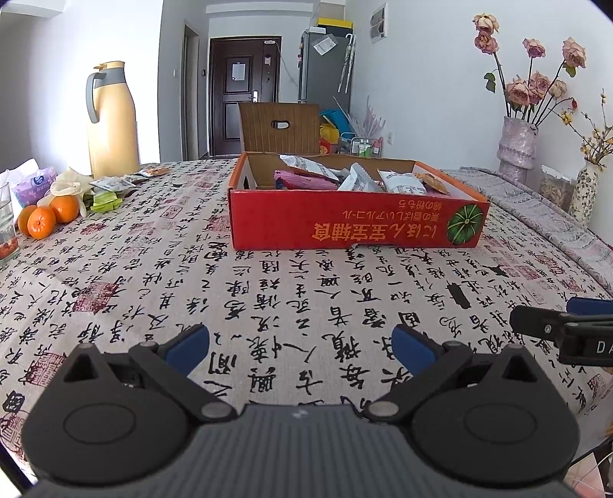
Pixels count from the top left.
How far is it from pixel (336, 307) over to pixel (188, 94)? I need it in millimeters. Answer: The distance is about 4213mm.
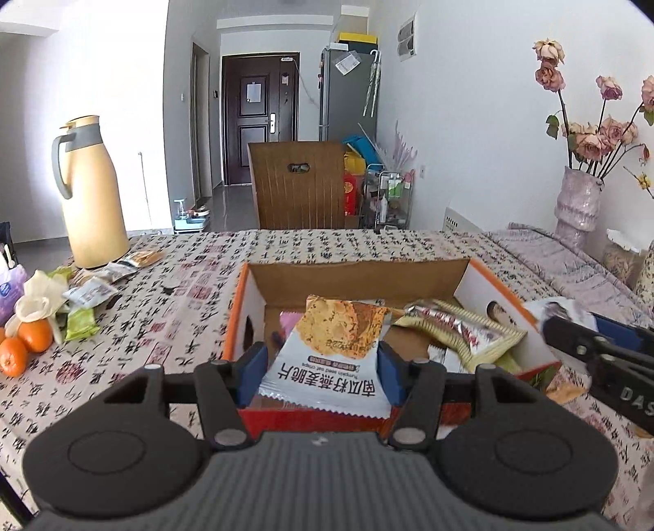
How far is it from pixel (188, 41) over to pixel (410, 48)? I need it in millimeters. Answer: The distance is about 2301mm.
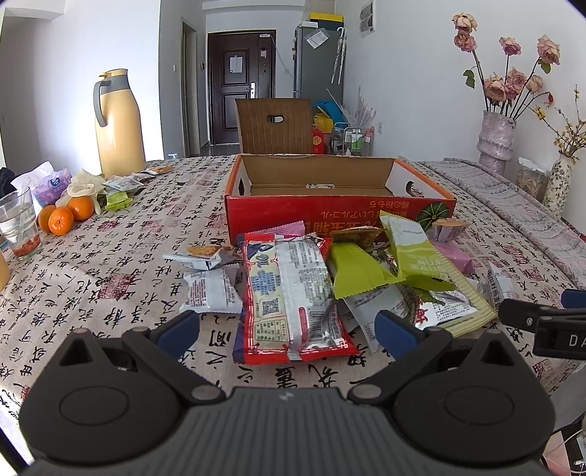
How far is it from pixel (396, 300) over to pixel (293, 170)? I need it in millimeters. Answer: The distance is about 377mm.
